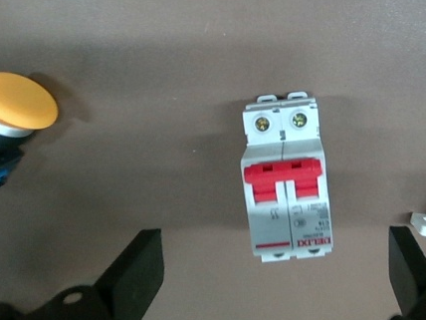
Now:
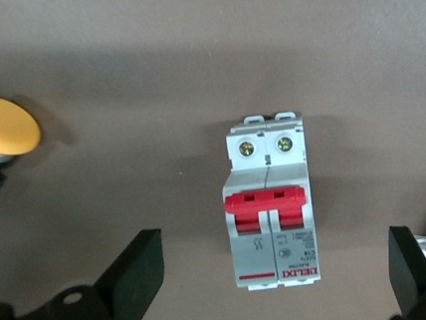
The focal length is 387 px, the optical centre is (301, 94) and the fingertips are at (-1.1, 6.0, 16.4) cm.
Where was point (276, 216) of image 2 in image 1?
[292, 186]
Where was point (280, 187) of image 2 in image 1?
[296, 159]
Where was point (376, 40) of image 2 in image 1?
[387, 22]
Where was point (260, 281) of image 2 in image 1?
[275, 250]
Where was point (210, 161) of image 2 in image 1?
[224, 139]
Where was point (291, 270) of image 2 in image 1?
[305, 239]
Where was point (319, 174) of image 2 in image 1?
[330, 152]
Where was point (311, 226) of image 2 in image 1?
[325, 197]
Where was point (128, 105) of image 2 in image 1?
[144, 83]
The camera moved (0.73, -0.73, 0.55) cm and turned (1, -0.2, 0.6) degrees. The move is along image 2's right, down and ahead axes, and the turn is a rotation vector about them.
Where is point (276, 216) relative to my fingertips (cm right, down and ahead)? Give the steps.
Match in image 1: (292, 186)
Lens distortion: small
Corrected for the turn = (292, 186) rotated by (-1, 0.2, -0.6) degrees = (294, 193)
Parallax in y = 193 - 216 = -23 px
Pixels from centre = 193 - 94 = 99 px
Depth = (focal length * move down - pixels from centre * move ahead) / parallax = (387 * (-0.73) - 99 * 0.55) / (-23) = (-282.51 - 54.45) / (-23) = -336.96 / (-23) = 14.7 cm
Right of the camera = (x - centre x) * depth / focal length = (276 - 301) * 14.7 / 387 = -0.9 cm
Down from the camera = (y - centre y) * depth / focal length = (216 - 94) * 14.7 / 387 = 4.6 cm
Offset = (right, down, depth) - fingertips = (-0.9, 4.6, 14.7) - (-1.1, 6.0, 16.4) = (0.2, -1.4, -1.7) cm
Is that point where the fingertips would close? maybe
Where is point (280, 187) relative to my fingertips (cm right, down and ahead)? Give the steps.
Match in image 1: (296, 159)
Lens distortion: small
Corrected for the turn = (296, 159) rotated by (-1, 0.2, -0.6) degrees = (298, 166)
Parallax in y = 166 - 187 = -21 px
Pixels from centre = 166 - 94 = 72 px
Depth = (focal length * move down - pixels from centre * move ahead) / parallax = (387 * (-0.73) - 72 * 0.55) / (-21) = (-282.51 - 39.6) / (-21) = -322.11 / (-21) = 15.3 cm
Right of the camera = (x - centre x) * depth / focal length = (280 - 301) * 15.3 / 387 = -0.8 cm
Down from the camera = (y - centre y) * depth / focal length = (187 - 94) * 15.3 / 387 = 3.7 cm
Offset = (right, down, depth) - fingertips = (-0.8, 3.7, 15.3) - (-1.1, 6.0, 16.4) = (0.3, -2.3, -1.1) cm
Is that point where the fingertips would close? no
